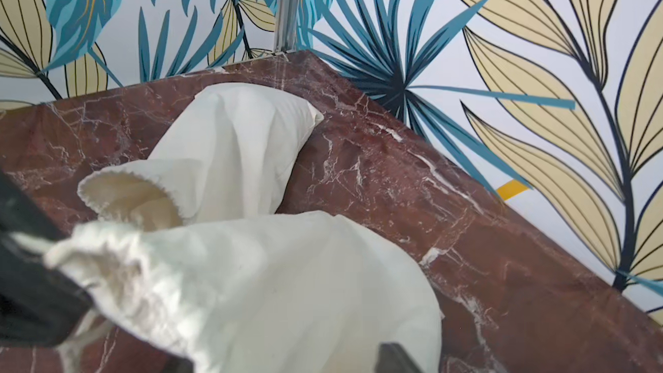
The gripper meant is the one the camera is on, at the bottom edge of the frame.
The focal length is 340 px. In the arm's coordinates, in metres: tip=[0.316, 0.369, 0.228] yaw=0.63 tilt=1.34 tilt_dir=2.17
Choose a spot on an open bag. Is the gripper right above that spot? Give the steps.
Open bag: at (247, 141)
Where the gripper would land: below the image
Gap right in the image ~ -0.032 m
Gap up in the image ~ 0.252 m
Image right, in the arm's axes = (cos(yaw), sin(yaw)) = (cos(0.63), sin(0.63)) = (0.808, 0.589)
Image up, in the arm's axes = (-sin(yaw), cos(yaw)) = (-0.589, 0.808)
Move = gap right * image right + gap up * image up = -0.032 * (0.808, 0.589) + 0.252 * (-0.589, 0.808) = (-0.174, 0.185) m
Goal = tip + move = (0.316, 0.369) + (-0.174, 0.185) = (0.142, 0.554) m
Length of the move = sqrt((-0.174)**2 + 0.185**2) = 0.254 m
Lined up (within 0.02 m)? 0.254 >= 0.02, so no
